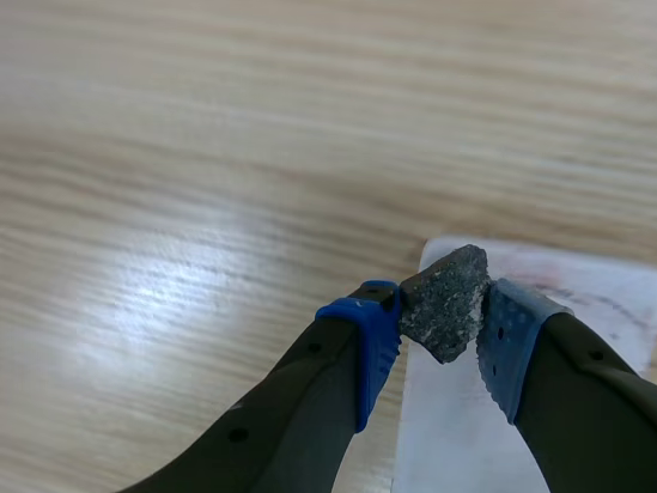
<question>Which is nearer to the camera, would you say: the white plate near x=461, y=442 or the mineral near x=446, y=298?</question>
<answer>The mineral.</answer>
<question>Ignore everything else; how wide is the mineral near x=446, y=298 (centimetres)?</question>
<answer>2.3 cm.</answer>
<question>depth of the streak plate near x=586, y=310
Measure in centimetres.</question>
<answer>13.2 cm.</answer>
